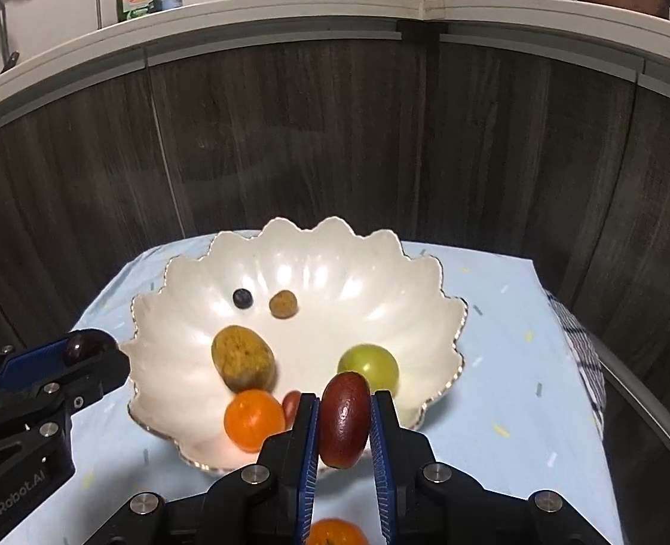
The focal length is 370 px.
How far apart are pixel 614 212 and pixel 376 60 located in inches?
16.47

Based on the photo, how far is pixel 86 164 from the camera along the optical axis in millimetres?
433

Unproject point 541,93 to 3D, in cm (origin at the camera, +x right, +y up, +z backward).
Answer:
(25.0, 22.6, -36.2)

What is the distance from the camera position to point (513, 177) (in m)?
0.46

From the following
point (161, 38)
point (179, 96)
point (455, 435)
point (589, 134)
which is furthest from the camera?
point (179, 96)

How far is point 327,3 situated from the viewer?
0.43 meters

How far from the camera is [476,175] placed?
0.53m

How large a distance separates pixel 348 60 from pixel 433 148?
0.709 ft

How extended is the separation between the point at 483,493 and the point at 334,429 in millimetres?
51

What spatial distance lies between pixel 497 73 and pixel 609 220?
9.76 inches

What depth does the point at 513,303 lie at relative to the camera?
36.5 centimetres

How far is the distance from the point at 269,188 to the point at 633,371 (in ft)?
1.93

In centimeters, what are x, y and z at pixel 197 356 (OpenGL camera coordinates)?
(-12.9, -7.7, -32.0)

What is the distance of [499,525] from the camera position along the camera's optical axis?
0.192 ft

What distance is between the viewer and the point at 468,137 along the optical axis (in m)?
0.52

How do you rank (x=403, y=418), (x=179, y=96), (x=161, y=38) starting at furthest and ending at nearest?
(x=179, y=96)
(x=161, y=38)
(x=403, y=418)

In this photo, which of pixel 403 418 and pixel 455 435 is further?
pixel 455 435

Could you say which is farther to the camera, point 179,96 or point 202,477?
point 179,96

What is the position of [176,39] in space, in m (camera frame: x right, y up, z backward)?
(-0.216, 0.324, -0.397)

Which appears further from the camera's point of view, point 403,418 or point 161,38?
point 161,38

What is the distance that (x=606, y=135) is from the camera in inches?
11.65

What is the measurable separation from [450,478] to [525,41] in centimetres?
48.9

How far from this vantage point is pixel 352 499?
0.22 m
